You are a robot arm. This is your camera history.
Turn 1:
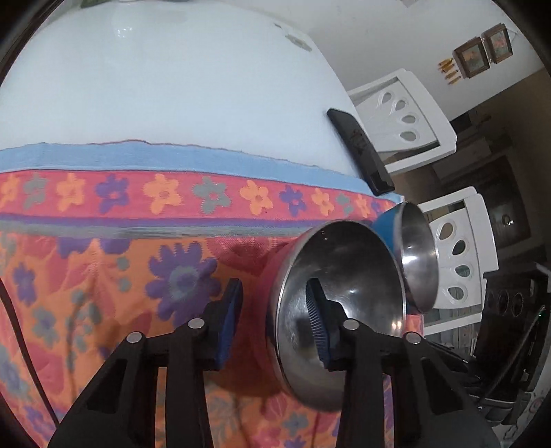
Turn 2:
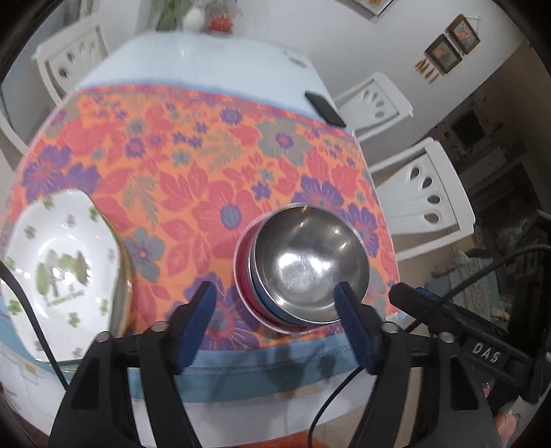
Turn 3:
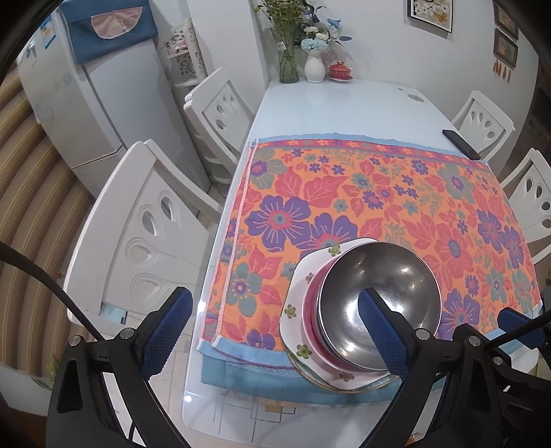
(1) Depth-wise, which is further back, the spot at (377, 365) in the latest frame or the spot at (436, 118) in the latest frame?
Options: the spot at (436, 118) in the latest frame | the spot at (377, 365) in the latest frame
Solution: the spot at (436, 118) in the latest frame
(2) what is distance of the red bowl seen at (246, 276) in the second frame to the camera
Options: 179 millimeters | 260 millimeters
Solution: 179 millimeters
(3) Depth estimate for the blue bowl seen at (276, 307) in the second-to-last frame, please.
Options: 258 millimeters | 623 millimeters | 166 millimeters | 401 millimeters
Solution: 166 millimeters
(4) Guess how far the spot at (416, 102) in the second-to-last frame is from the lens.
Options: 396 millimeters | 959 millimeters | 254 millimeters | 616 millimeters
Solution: 959 millimeters
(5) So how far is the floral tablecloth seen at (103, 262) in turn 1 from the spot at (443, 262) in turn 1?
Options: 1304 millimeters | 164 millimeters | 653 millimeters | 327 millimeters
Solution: 653 millimeters
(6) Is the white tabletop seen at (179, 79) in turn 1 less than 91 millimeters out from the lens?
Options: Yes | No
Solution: No
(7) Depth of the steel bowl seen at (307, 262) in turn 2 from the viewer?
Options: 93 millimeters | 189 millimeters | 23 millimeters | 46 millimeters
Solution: 189 millimeters
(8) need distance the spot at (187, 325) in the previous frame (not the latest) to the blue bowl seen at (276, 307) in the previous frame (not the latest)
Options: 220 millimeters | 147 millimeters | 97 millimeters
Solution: 97 millimeters
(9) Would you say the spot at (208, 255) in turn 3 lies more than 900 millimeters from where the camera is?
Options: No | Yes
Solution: No
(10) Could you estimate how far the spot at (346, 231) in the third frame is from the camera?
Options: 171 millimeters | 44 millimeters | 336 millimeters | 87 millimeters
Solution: 336 millimeters
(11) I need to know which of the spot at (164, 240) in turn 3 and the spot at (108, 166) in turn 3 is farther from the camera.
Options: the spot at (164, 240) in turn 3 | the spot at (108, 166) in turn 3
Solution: the spot at (108, 166) in turn 3
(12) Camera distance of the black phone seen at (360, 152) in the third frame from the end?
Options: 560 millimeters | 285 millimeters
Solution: 285 millimeters
